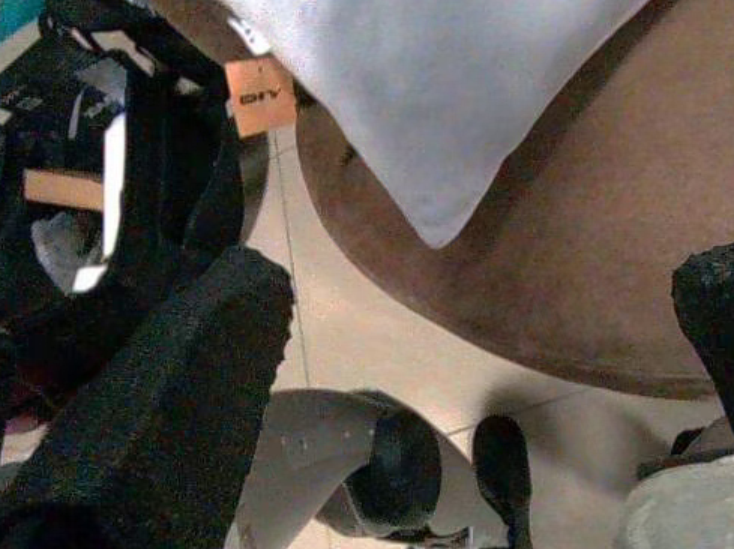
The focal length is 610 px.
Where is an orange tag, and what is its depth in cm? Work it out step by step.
Pixel: (261, 98)
Opposite edges: (256, 59), (266, 132)
Size in pixels = sqrt((266 - 256)^2 + (132 - 59)^2) = 74 px
Real size ≈ 4.8 cm
Distance from the camera = focal length * real size / size in pixels = 610 * 4.8 / 74 = 39.6 cm
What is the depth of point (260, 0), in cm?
32.5
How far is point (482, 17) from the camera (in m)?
0.315
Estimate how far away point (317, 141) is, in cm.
55.0
